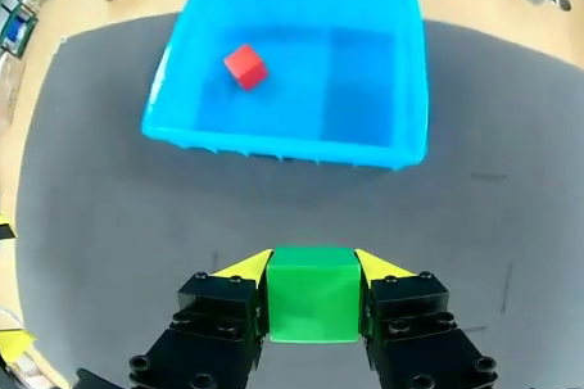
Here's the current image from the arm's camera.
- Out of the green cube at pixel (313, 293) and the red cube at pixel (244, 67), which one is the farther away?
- The red cube is deeper.
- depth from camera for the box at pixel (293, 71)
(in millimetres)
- Around 270 millimetres.
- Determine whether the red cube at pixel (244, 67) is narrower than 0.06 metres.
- yes
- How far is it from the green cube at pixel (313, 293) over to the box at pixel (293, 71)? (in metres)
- Just about 0.228 metres.
